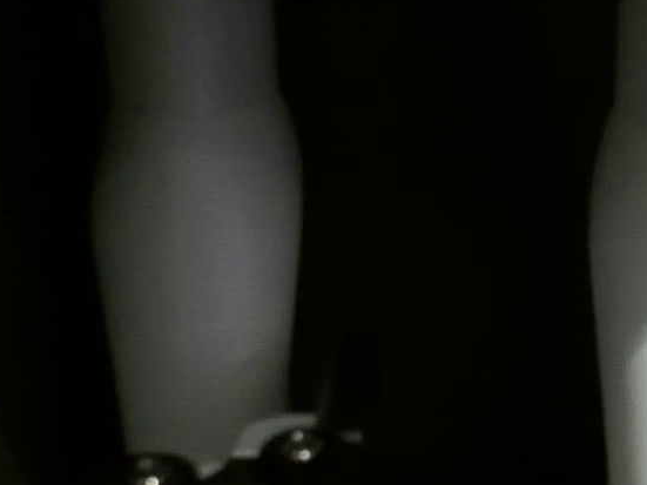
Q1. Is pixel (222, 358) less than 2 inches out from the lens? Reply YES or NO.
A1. NO

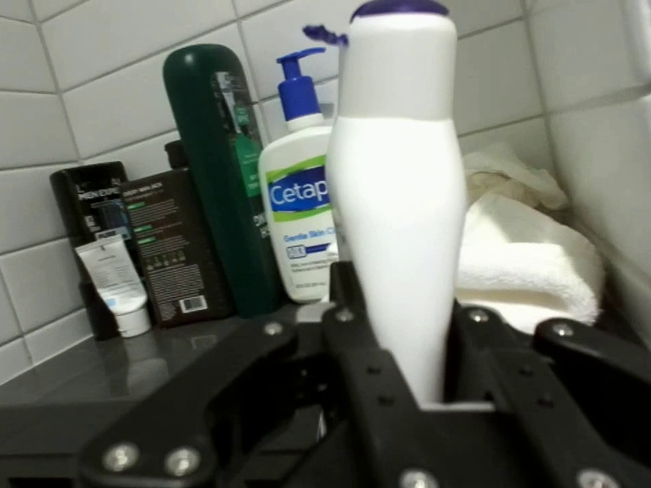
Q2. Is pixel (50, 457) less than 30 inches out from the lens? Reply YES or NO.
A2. YES

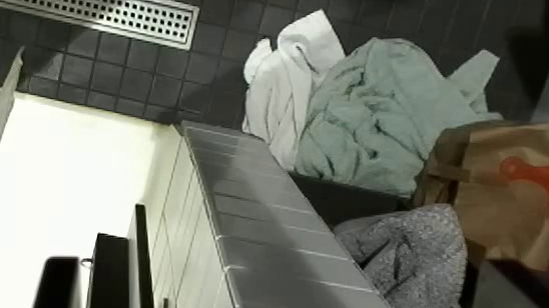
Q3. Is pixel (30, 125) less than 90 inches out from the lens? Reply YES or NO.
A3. YES

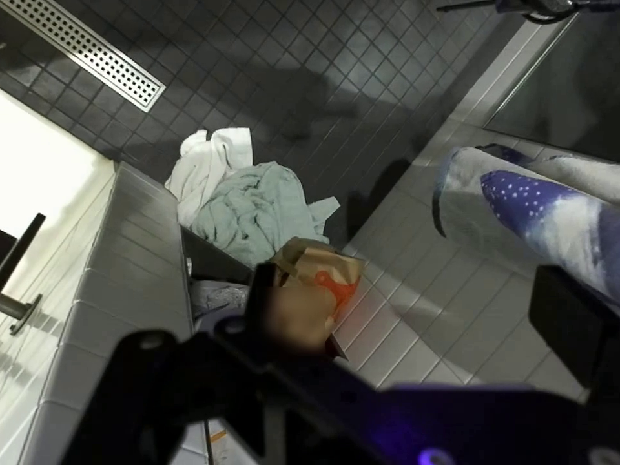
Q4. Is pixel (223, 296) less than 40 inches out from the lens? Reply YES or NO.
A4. YES

